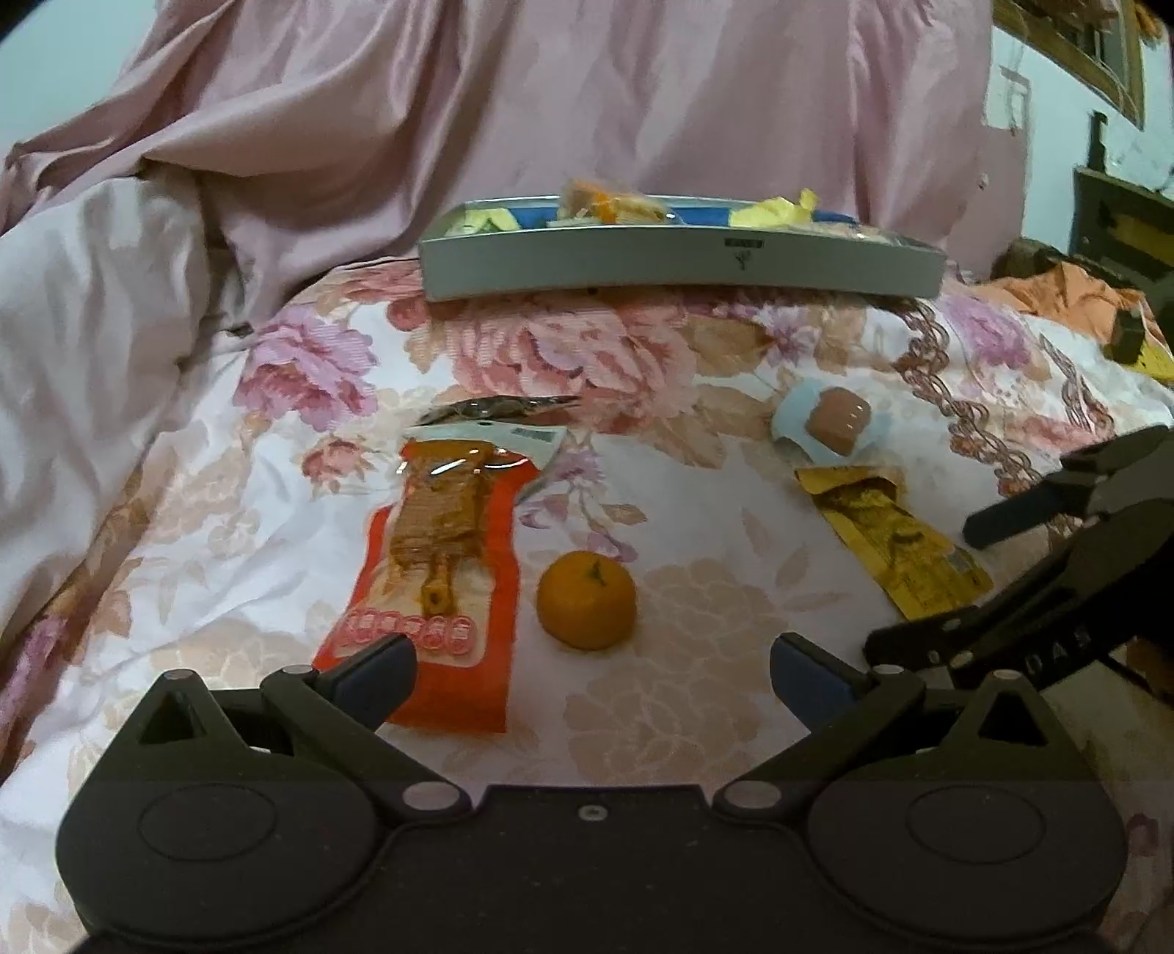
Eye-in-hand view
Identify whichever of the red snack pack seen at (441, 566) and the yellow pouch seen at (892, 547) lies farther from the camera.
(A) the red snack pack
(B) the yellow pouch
B

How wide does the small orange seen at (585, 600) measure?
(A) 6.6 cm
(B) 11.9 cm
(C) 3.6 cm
C

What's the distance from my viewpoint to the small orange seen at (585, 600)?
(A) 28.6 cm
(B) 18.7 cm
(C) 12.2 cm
B

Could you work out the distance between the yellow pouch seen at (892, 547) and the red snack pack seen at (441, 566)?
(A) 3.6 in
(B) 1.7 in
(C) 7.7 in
C

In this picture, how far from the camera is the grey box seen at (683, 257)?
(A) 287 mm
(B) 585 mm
A

